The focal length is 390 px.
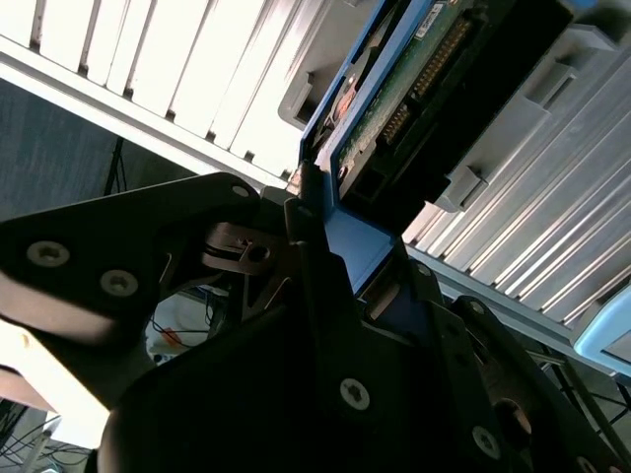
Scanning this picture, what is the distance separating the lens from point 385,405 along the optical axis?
7.1 cm

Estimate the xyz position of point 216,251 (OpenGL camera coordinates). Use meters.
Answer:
(-0.027, -0.005, -0.108)

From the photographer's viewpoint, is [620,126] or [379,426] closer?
[379,426]

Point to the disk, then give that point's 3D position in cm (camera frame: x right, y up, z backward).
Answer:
(413, 88), at (2.9, 4.2, -11.3)

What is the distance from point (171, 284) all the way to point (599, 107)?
16.01 inches

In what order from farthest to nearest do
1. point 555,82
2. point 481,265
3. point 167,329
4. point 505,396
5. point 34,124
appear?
point 167,329 > point 34,124 > point 481,265 > point 555,82 > point 505,396

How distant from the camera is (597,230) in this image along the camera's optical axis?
417mm

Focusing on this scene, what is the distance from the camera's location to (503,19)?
0.097 m

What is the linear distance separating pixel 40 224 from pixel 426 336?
8.4 centimetres

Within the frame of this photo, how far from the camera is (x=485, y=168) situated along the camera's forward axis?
374 mm

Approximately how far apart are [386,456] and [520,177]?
385mm

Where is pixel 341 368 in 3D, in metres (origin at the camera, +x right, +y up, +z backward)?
(0.005, -0.024, -0.070)

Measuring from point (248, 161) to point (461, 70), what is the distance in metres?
0.295

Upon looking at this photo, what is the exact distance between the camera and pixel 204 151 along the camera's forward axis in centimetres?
37.3

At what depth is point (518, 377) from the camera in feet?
0.330

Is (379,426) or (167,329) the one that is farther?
(167,329)

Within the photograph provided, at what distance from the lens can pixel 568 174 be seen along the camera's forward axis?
38.3 centimetres

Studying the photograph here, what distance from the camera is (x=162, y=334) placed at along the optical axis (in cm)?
144.8
